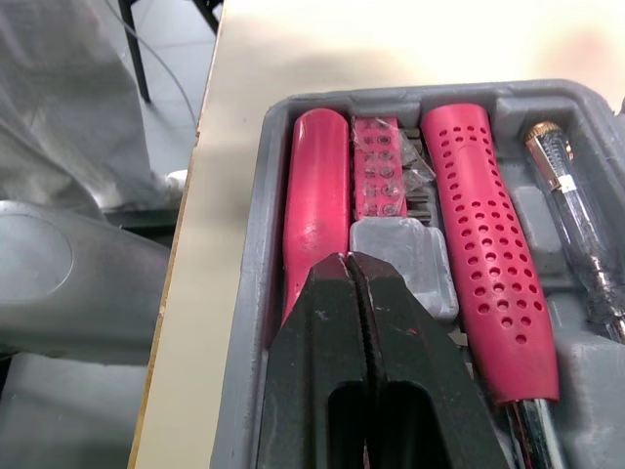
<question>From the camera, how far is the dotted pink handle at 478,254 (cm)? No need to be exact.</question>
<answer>About 11 cm.</answer>
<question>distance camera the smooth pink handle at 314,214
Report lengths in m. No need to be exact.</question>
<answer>About 0.12 m.</answer>
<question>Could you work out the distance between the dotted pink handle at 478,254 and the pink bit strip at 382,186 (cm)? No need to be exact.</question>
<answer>About 4 cm.</answer>
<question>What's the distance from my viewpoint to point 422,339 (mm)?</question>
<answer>About 63 mm.</answer>
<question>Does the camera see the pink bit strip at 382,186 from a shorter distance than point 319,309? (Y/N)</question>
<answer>N.</answer>
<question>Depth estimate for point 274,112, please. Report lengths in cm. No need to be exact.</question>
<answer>About 15 cm.</answer>
